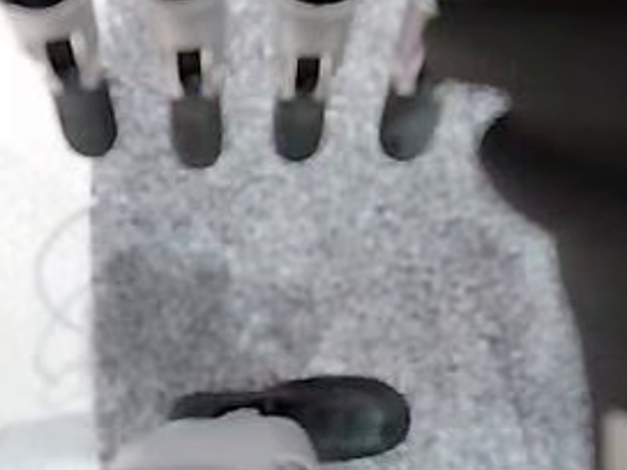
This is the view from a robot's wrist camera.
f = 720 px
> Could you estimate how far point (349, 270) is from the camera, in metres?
It's about 0.611 m away.
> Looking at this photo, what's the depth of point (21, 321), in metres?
Approximately 0.584 m.
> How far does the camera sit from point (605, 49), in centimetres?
Around 5.4 cm.
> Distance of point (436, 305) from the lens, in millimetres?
That's 613 mm.
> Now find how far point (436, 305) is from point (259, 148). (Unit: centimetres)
Looks like 19.8 cm.
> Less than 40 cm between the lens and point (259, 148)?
no
